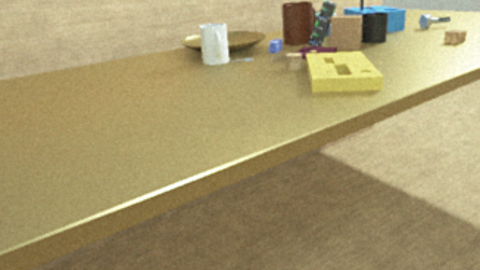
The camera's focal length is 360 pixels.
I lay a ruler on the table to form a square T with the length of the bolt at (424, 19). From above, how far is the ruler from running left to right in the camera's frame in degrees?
86
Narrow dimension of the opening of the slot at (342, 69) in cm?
2.7
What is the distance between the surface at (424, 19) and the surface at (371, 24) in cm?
29.5
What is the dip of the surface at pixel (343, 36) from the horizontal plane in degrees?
90
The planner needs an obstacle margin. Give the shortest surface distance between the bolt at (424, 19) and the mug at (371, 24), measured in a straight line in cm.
20.3
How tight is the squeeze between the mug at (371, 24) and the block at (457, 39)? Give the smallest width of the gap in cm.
14.8
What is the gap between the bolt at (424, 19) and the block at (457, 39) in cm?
19.2
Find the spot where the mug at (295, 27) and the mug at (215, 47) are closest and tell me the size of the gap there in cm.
22.7
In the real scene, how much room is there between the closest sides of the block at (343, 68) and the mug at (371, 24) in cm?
22.5
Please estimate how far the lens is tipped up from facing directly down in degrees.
66
